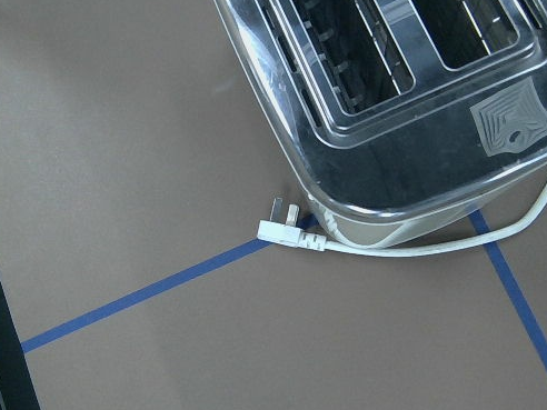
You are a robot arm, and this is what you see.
Query: Please compare the spot at (339, 375) and the spot at (131, 52) and say which is nearer to the camera.
Result: spot at (339, 375)
Query: Is the spot at (424, 381) more remote from the camera than the spot at (239, 77)? Write 1 for yes and 0 for no.
Result: 0
Query: Find the distance between the spot at (190, 166) and the camera. [mm] Number only.
Result: 455
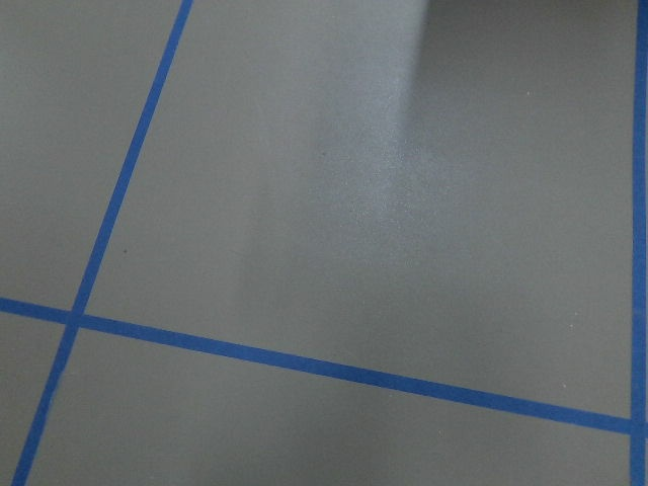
Query: Find the distance between the spot at (131, 436) and the camera. [mm] Number only.
Result: 323
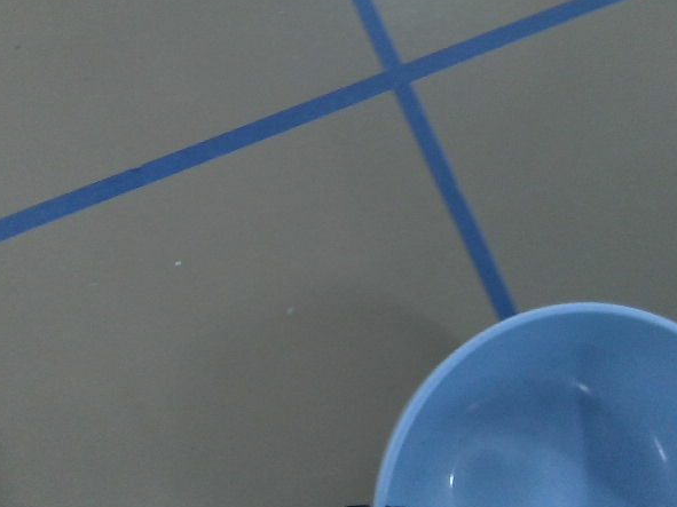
Query: Find the distance between the spot at (204, 137) and the camera. [mm] Number only.
Result: 240
